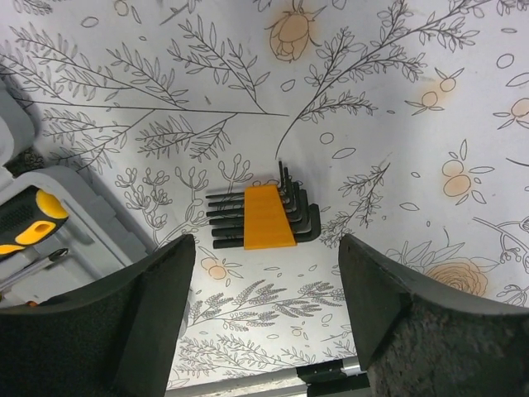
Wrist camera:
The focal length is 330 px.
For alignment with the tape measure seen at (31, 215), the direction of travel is left.
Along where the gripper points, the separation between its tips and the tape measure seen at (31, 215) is 1.3 cm.
